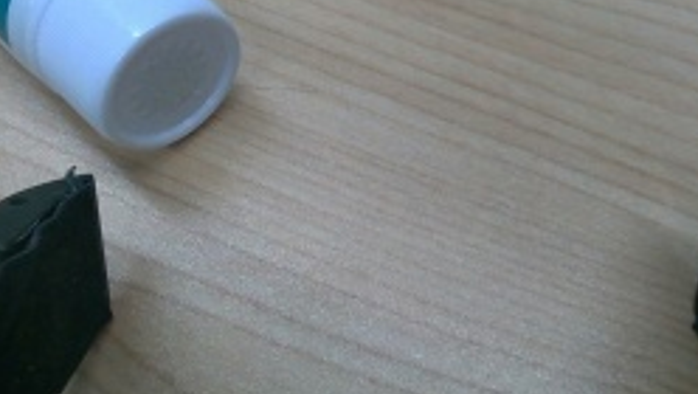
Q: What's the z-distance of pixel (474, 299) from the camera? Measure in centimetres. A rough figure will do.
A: 10 centimetres
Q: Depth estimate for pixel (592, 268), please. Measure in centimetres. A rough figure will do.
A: 10 centimetres
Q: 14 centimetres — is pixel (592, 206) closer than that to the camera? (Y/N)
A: Y
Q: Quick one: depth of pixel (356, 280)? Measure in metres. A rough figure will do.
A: 0.10 metres
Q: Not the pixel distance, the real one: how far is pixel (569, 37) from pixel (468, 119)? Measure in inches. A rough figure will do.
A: 1 inch
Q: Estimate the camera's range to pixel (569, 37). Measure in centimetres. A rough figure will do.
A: 12 centimetres
